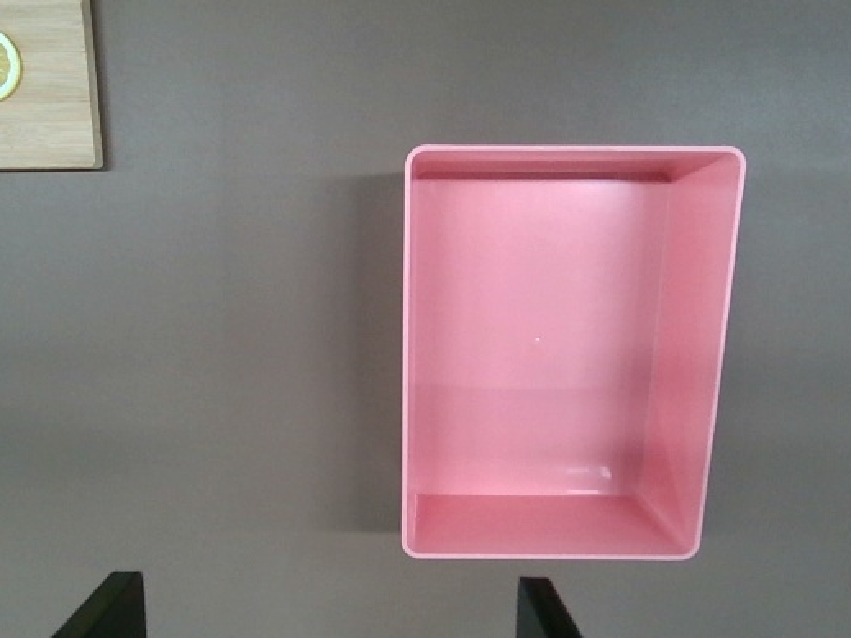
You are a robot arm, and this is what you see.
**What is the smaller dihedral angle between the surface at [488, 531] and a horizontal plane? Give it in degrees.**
89 deg

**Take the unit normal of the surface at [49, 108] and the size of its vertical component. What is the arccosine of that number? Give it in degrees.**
2 deg

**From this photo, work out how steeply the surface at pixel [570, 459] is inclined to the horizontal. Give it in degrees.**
0 deg

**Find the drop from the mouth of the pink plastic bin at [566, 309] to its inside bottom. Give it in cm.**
9.8 centimeters

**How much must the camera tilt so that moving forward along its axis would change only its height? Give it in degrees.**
9 deg

